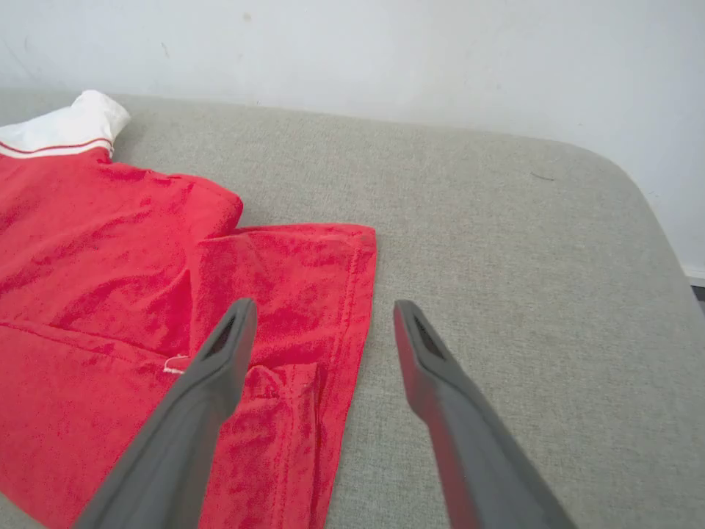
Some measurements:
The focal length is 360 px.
Estimate how far from the lens the spot at pixel x=587, y=369 is. I need it in millimetres. Around 231mm
In this image, which is closer: the spot at pixel x=531, y=51 or the spot at pixel x=318, y=188? The spot at pixel x=318, y=188
Quick one: how much further out is the spot at pixel x=200, y=49 than the spot at pixel x=550, y=222, in millimetres? Around 159mm
In terms of distance from the camera, does the spot at pixel x=4, y=34 exceed the spot at pixel x=56, y=324? Yes
What distance separates the spot at pixel x=587, y=369 from the spot at pixel x=531, y=51, in millimetres? Around 368mm
Determine the distance from the spot at pixel x=550, y=222 to the spot at pixel x=318, y=188. I need it in millimetres. Around 192mm
